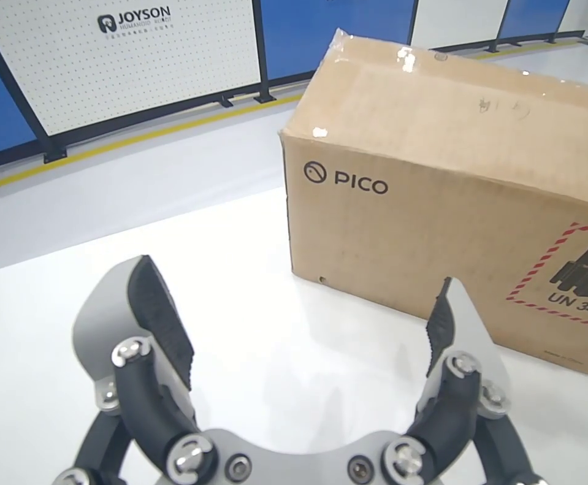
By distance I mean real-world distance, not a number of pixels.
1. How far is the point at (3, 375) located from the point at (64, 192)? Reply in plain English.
The distance of the point at (3, 375) from the point at (64, 192) is about 164 cm.
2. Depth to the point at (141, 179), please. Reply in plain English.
The z-distance from the camera to the point at (141, 179) is 160 cm.
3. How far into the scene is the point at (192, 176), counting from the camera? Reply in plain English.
Seen from the camera, the point at (192, 176) lies at a depth of 161 cm.
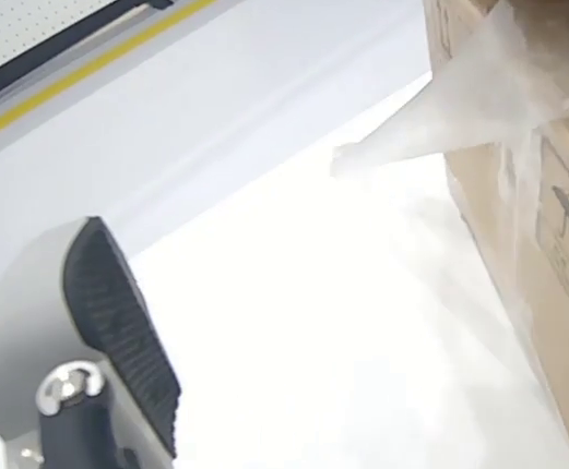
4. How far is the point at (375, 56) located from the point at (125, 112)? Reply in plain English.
The distance of the point at (375, 56) from the point at (125, 112) is about 83 cm.
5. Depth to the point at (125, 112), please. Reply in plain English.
The z-distance from the camera to the point at (125, 112) is 177 cm.
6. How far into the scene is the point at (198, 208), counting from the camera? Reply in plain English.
Seen from the camera, the point at (198, 208) lies at a depth of 137 cm.
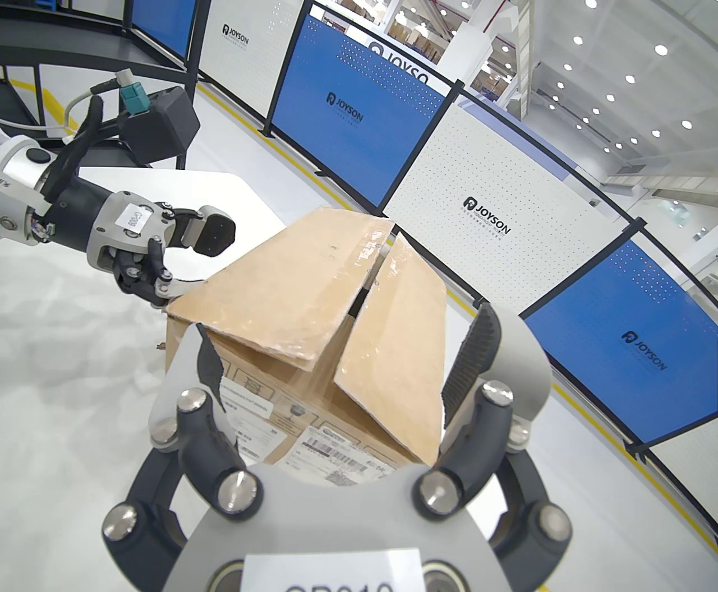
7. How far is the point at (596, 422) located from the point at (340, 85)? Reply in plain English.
The distance of the point at (596, 422) from the point at (340, 85) is about 324 cm.
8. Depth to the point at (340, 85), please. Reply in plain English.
The z-distance from the camera to the point at (340, 85) is 207 cm.
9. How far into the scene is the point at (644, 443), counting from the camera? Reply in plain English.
Seen from the camera, the point at (644, 443) lies at a depth of 193 cm.
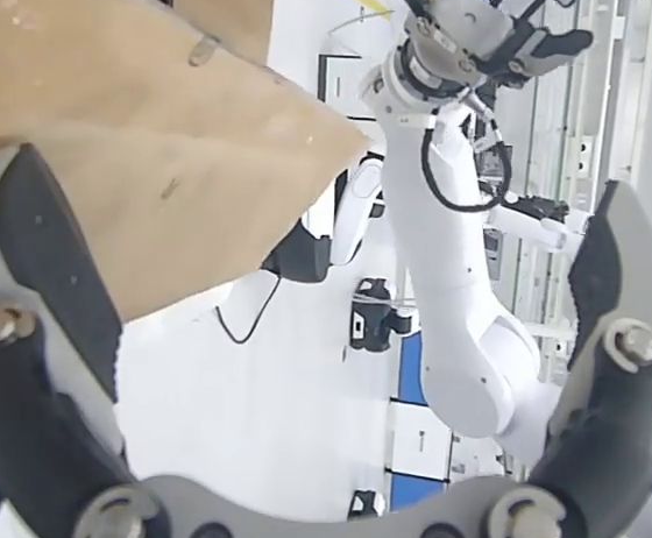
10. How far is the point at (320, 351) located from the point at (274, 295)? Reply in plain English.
The distance of the point at (320, 351) from the point at (274, 295) is about 121 cm.
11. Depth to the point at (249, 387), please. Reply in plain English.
The z-distance from the camera to the point at (249, 387) is 282 cm.
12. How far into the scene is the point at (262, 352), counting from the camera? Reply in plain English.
Seen from the camera, the point at (262, 352) lies at a depth of 294 cm.
